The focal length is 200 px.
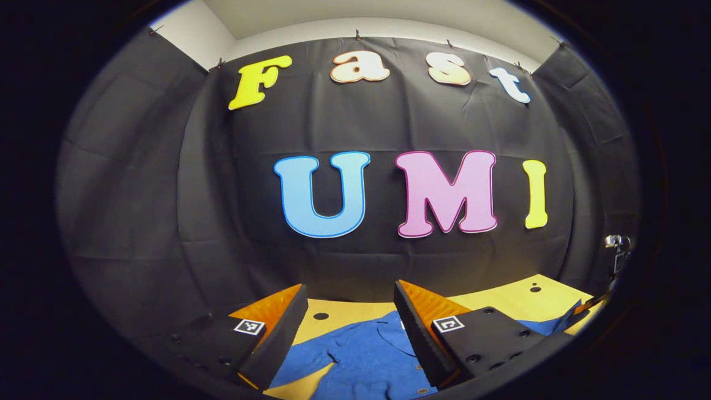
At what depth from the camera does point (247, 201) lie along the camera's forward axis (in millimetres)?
688

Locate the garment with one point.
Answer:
[360,359]

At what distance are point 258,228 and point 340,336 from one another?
1.757 ft

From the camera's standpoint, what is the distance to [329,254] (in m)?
0.672

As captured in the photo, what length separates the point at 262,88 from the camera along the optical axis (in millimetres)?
643

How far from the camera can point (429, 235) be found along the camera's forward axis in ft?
1.989

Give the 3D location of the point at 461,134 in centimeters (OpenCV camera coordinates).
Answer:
(35.8, -24.8, 55.6)

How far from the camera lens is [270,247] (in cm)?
70.4

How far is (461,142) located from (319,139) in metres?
0.491

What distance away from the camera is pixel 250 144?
66.1cm

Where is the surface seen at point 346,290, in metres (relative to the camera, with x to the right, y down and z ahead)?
(-0.033, 0.397, 0.687)

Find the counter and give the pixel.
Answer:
(507, 295)

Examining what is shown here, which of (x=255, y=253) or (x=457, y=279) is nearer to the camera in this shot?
(x=457, y=279)

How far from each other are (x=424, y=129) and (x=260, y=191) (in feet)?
2.101

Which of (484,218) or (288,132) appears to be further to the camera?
(288,132)

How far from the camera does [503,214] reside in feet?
1.724

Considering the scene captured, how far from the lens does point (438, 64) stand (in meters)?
0.569

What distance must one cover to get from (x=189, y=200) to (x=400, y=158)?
0.843 m
